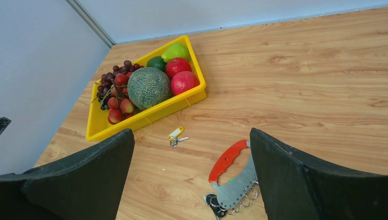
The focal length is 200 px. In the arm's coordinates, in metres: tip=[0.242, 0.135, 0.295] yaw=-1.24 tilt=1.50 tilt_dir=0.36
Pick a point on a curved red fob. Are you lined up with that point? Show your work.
Curved red fob: pixel (227, 160)
Where the gripper would land if lowered straight down: (247, 200)
Error right in the image ~ -0.030 m
Error up in the image ~ 0.080 m
Image right, in the arm's axes = (cos(yaw), sin(yaw)) = (cos(-1.24), sin(-1.24)) = (0.325, -0.946)
Image up, in the arm's axes = (-sin(yaw), cos(yaw)) = (0.946, 0.325)
Move = error right * image right + error up * image up = -0.030 * (0.325, -0.946) + 0.080 * (0.946, 0.325) = (0.066, 0.054) m
Target = tip + move = (0.242, 0.135) + (0.066, 0.054) = (0.308, 0.189) m
Distance to move = sqrt(0.066**2 + 0.054**2) = 0.085 m
Lined up (within 0.02 m)? 0.085 >= 0.02, so no
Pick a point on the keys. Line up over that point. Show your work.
Keys: pixel (212, 200)
Where the gripper would land if lowered straight down: (247, 200)
Error right in the image ~ -0.068 m
Error up in the image ~ 0.005 m
Image right, in the arm's axes = (cos(yaw), sin(yaw)) = (cos(-1.24), sin(-1.24)) = (0.325, -0.946)
Image up, in the arm's axes = (-sin(yaw), cos(yaw)) = (0.946, 0.325)
Move = error right * image right + error up * image up = -0.068 * (0.325, -0.946) + 0.005 * (0.946, 0.325) = (-0.017, 0.066) m
Target = tip + move = (0.242, 0.135) + (-0.017, 0.066) = (0.225, 0.201) m
Distance to move = sqrt((-0.017)**2 + 0.066**2) = 0.068 m
Lined up already (within 0.02 m)? 0.068 >= 0.02, so no
